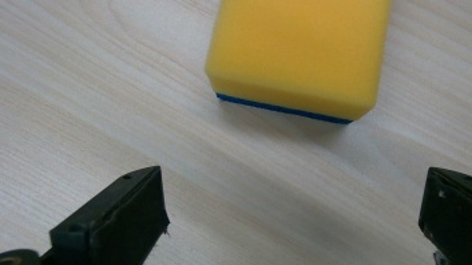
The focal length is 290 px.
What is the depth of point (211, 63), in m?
0.12
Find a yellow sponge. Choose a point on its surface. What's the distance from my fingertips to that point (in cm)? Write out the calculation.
Where the fingertips would meet: at (289, 177), depth ~ 11.2 cm
Yellow sponge: at (293, 60), depth ~ 11.5 cm
Forward = object depth - fingertip depth = 11.5 - 11.2 = 0.3 cm
Right of the fingertips ~ 0.2 cm
Down from the fingertips ~ -4.6 cm
Total distance = sqrt(forward**2 + right**2 + down**2) = sqrt(0.3**2 + 0.2**2 + (-4.6)**2) = 4.6 cm
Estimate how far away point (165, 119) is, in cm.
14.5
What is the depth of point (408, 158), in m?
0.14
